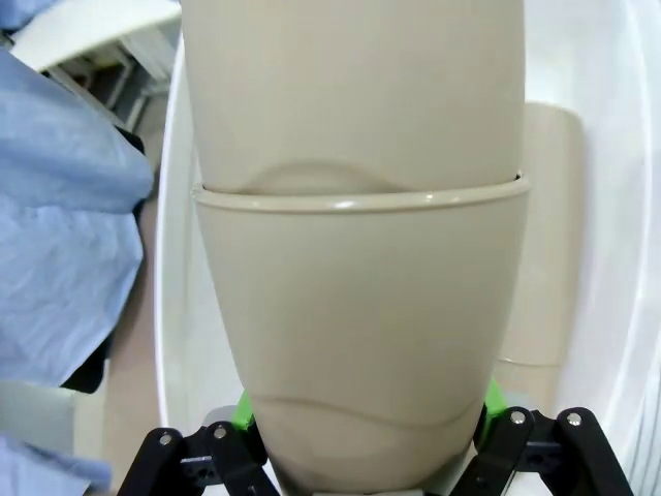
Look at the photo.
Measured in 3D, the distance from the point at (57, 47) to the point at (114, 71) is 173.6 centimetres.
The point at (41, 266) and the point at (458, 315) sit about 42.4 centimetres from each other.
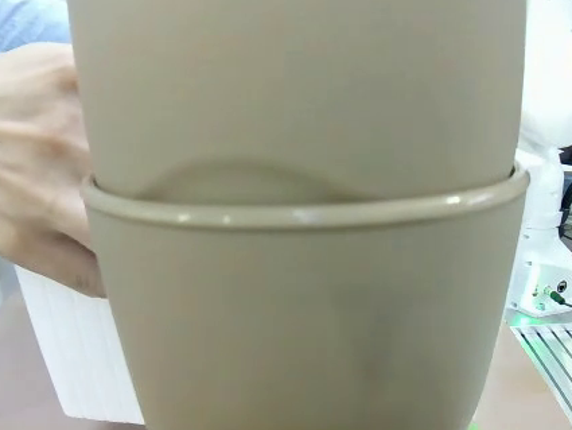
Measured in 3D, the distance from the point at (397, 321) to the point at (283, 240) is 2.1 centimetres.
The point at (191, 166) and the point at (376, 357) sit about 3.8 centimetres from each other.
